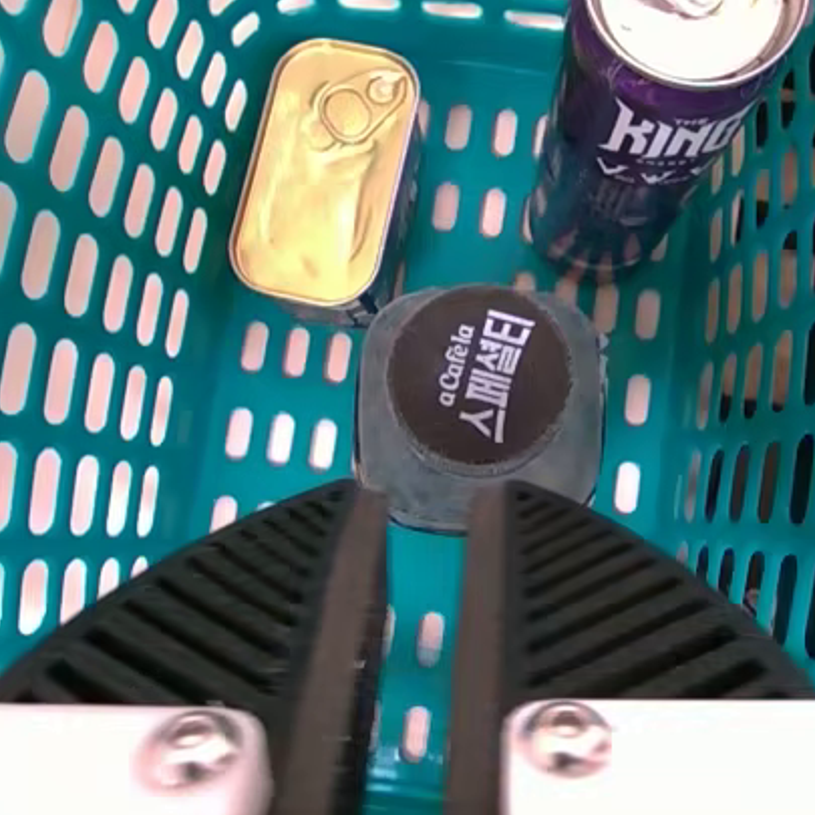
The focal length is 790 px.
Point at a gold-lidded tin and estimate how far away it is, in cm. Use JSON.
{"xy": [324, 170], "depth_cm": 28.5}
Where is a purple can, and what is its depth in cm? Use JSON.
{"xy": [644, 131], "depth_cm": 20.2}
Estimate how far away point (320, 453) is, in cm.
32.6
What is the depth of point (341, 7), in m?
0.318
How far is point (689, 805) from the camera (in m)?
0.061
